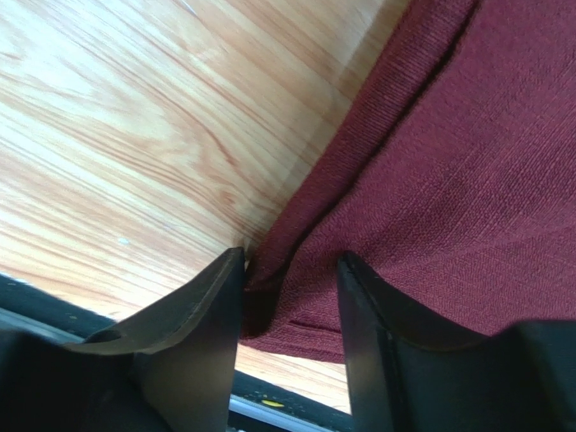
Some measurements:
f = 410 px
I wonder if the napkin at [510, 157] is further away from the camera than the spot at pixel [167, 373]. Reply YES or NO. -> YES
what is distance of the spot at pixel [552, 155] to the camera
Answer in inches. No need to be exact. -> Roughly 5 in from the viewpoint.
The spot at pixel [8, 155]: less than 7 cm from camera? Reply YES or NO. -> NO
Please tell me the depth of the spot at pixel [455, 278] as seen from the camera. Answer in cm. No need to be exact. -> Its depth is about 16 cm.
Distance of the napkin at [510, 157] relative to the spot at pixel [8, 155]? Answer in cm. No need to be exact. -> 16 cm or so.
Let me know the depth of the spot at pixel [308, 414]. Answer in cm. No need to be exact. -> Roughly 22 cm from the viewpoint.
